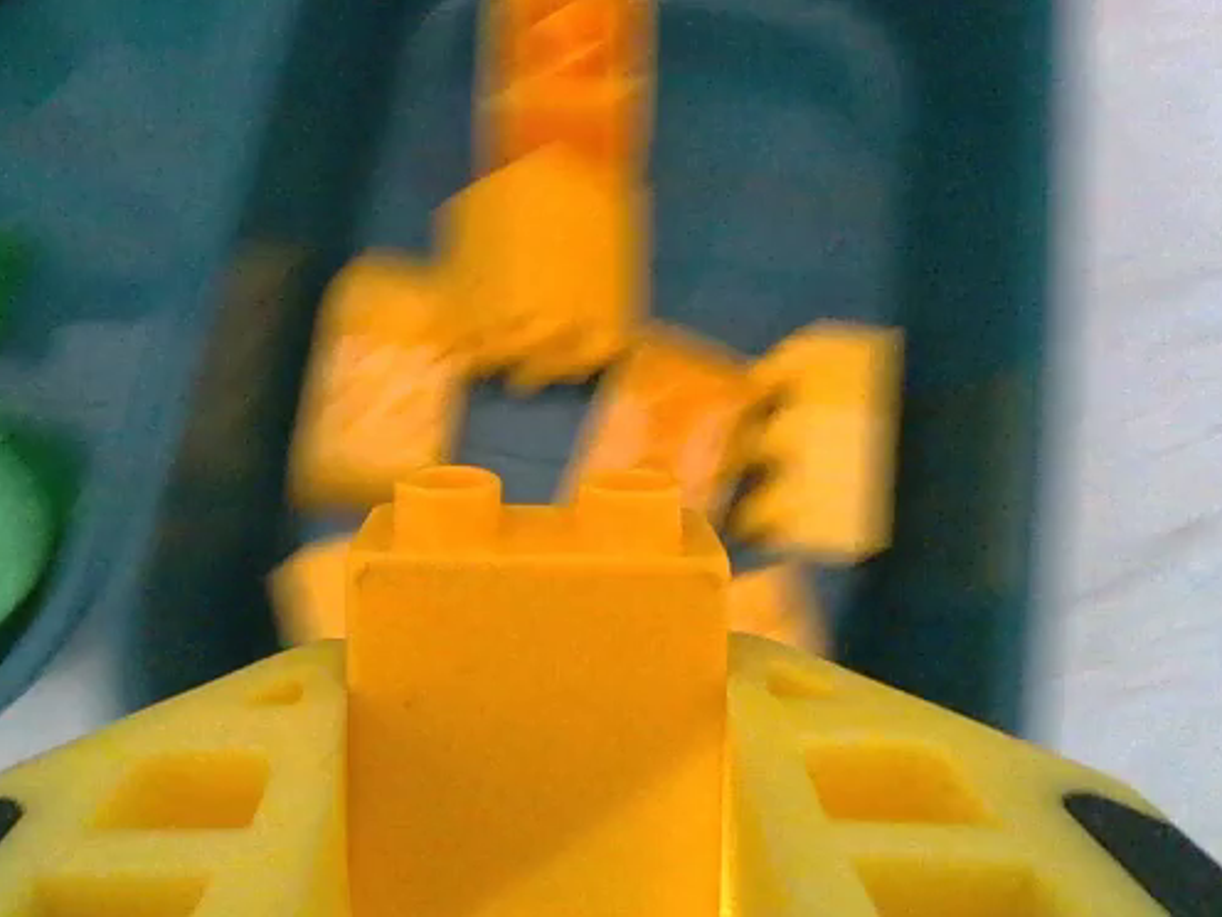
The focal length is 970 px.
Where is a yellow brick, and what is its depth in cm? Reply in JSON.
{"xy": [538, 647], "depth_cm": 7.5}
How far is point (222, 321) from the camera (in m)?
0.19
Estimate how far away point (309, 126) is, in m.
0.22
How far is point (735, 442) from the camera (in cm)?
21.5
